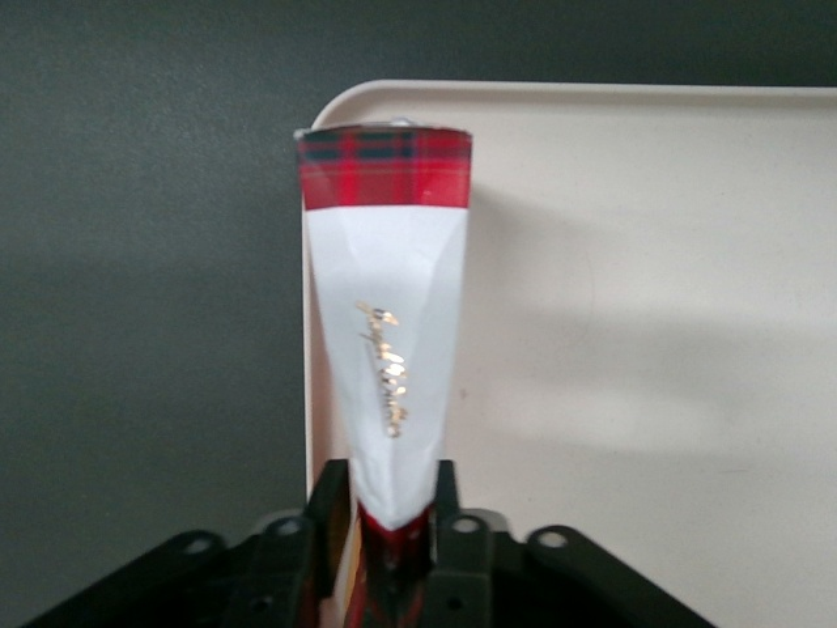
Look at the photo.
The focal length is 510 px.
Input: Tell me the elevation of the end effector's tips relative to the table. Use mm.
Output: ~66 mm
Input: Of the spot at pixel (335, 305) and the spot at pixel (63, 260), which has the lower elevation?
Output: the spot at pixel (63, 260)
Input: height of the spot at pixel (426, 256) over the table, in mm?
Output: ~105 mm
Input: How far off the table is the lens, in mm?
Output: ~220 mm
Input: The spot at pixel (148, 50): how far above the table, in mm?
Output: ~0 mm
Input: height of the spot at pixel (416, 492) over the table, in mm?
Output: ~106 mm
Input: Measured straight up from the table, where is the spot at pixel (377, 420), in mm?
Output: ~108 mm
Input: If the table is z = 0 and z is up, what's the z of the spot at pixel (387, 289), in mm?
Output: ~106 mm
